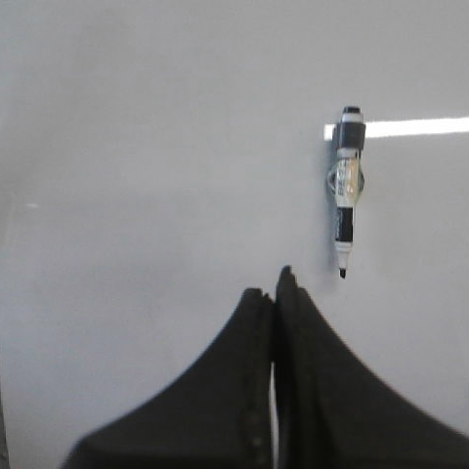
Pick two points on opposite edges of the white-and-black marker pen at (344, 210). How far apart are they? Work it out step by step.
True span ≈ 14.0 cm
Edge pixels: (341, 276), (350, 107)
Span in pixels = √((350 - 341)² + (276 - 107)²) = 169 px
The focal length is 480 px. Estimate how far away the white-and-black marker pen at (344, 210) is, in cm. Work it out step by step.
Distance from the camera = focal length × true span / span in pixels = 480 × 14.0 / 169 = 39.8 cm
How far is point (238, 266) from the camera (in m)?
0.412
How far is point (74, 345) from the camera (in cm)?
42.1
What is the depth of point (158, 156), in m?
0.409
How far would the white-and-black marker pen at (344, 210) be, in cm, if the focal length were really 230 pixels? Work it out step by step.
Distance from the camera = focal length × true span / span in pixels = 230 × 14.0 / 169 = 19.1 cm
